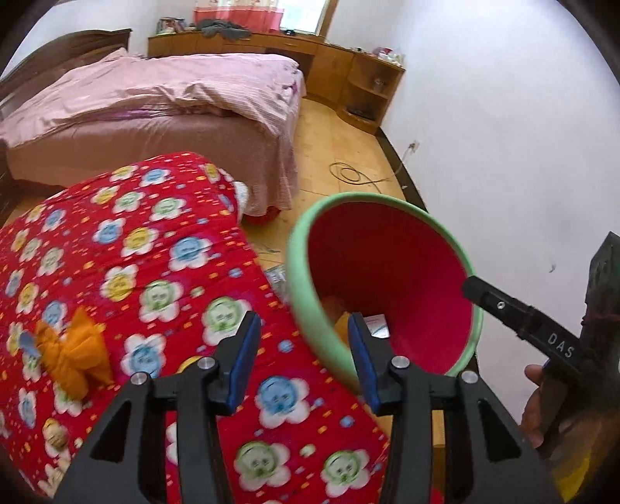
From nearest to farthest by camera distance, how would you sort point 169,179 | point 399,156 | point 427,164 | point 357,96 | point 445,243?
1. point 169,179
2. point 445,243
3. point 427,164
4. point 399,156
5. point 357,96

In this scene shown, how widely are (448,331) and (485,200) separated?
889 millimetres

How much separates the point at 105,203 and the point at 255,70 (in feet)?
3.87

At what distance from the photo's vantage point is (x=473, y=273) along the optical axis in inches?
9.99

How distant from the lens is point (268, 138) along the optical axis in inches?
26.51

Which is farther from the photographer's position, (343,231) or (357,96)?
(357,96)

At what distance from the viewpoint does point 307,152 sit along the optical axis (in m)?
1.55

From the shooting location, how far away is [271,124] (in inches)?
25.53

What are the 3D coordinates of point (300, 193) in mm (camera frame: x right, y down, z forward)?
(-36, -335, 1233)

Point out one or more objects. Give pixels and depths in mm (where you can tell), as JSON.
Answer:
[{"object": "red flowered quilt", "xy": [154, 248], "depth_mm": 190}, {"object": "bin", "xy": [310, 310], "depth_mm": 170}, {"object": "clear wrapper", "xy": [277, 277]}, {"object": "orange crumpled wrapper", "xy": [74, 357]}]

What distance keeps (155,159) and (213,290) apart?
242 millimetres

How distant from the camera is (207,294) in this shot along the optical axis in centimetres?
17.8

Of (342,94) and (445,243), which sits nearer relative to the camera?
(445,243)

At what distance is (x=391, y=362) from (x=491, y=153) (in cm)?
117.5

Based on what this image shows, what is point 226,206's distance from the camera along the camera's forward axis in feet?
0.85

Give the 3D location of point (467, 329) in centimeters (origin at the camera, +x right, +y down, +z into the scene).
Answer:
(19.2, 8.8, 22.9)

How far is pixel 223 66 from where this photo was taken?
1.00 m

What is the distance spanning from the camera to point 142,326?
0.15 meters
